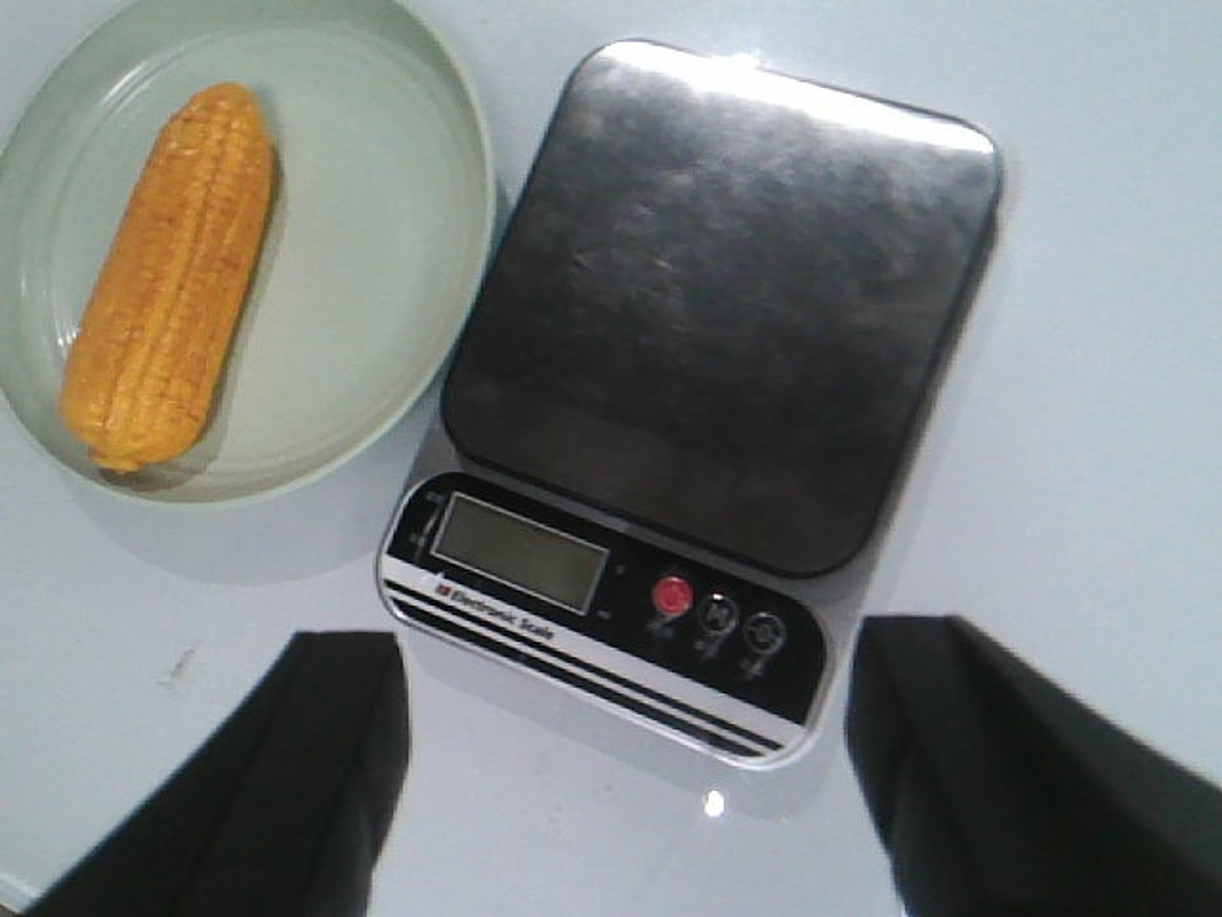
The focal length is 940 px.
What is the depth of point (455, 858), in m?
0.31
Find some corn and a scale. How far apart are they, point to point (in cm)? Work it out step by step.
Corn: pixel (149, 348), depth ≈ 30.9 cm
Scale: pixel (728, 291), depth ≈ 28.1 cm
Difference across the image ≈ 18.6 cm
Depth difference = 30.9 - 28.1 = 2.8 cm
Distance = sqrt(difference across the image^2 + depth difference^2) = sqrt(18.6^2 + 2.8^2) = 18.8 cm
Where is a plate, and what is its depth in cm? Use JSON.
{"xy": [379, 228], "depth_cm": 34.1}
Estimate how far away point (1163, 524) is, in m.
0.28
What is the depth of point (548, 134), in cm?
29.8
